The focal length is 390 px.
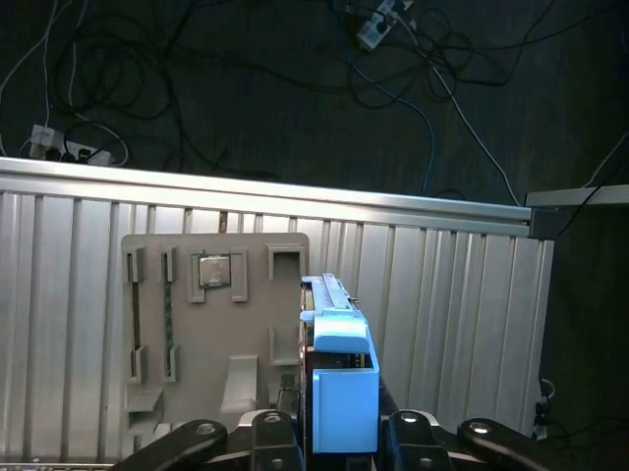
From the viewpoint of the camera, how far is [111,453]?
44.0 cm

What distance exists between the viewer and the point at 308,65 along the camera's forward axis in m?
1.224

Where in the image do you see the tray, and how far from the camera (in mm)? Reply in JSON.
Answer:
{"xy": [215, 325], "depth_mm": 438}

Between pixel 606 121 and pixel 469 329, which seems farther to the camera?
pixel 606 121

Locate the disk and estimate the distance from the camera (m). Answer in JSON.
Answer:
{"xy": [343, 388], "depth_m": 0.113}

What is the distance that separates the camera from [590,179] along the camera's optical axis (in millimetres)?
1362

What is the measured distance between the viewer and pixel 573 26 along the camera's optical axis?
131.2 centimetres

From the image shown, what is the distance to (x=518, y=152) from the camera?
1.327 meters

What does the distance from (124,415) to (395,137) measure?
3.682 feet

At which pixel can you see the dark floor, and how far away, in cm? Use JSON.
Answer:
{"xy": [246, 118], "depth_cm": 121.6}

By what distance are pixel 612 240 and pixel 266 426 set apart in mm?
1704

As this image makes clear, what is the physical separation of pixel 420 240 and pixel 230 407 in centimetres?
28.4

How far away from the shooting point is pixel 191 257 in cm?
42.2

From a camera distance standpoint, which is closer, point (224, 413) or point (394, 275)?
point (224, 413)

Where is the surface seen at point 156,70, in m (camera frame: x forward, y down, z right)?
(1.182, -0.524, -0.483)

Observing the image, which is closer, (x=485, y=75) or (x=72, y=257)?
(x=72, y=257)

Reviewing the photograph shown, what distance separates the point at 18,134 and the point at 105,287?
1059mm

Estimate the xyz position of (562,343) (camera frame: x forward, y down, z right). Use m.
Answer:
(1.404, 0.376, 0.904)

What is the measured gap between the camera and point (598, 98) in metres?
1.341

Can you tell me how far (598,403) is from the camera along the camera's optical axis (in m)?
1.445
